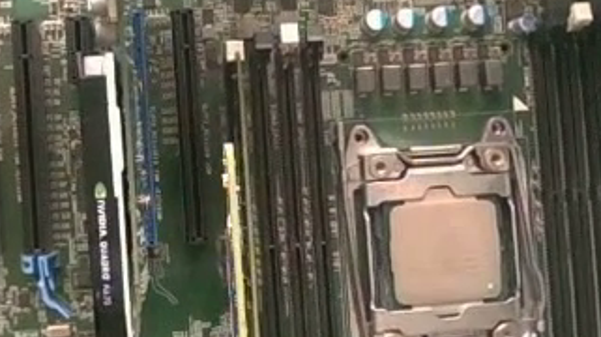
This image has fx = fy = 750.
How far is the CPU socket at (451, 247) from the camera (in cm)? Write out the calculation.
Physical size ≈ 7.5 cm
Edge pixels: (346, 256), (534, 241)
Size in pixels = √((534 − 346)² + (256 − 241)²) = 189 px
Distance from the camera = focal length × physical size ÷ size in pixels = 750 × 7.5 ÷ 189 = 29.8 cm
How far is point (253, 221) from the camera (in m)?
0.290
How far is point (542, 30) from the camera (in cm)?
29.8
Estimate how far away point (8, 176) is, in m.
0.289
